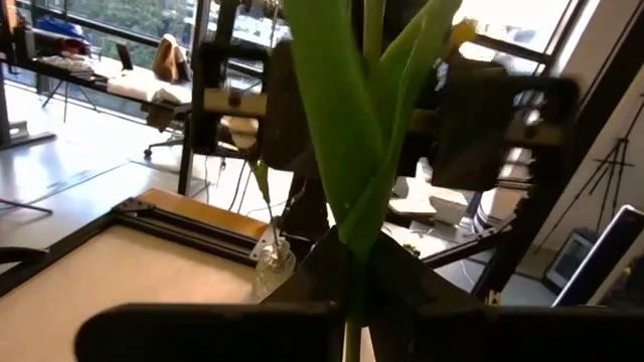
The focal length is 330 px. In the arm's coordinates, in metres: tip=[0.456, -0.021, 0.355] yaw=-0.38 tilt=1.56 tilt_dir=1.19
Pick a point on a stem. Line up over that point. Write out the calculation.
Stem: at (354, 151)
Going straight down, the gripper lands at: (355, 240)
Error right in the image ~ -0.011 m
Error up in the image ~ -0.011 m (measured in the arm's xy plane; from this camera angle, the point appears above the landing spot)
Image right, in the arm's axes = (cos(yaw), sin(yaw)) = (cos(-0.38), sin(-0.38)) = (0.929, -0.371)
Image up, in the arm's axes = (-sin(yaw), cos(yaw)) = (0.371, 0.929)
Move = error right * image right + error up * image up = -0.011 * (0.929, -0.371) + (-0.011) * (0.371, 0.929) = (-0.014, -0.006) m
Goal = tip + move = (0.456, -0.021) + (-0.014, -0.006) = (0.442, -0.027) m
Distance to move = sqrt((-0.014)**2 + (-0.006)**2) = 0.015 m
Lined up already (within 0.02 m)? 0.015 < 0.02, so yes
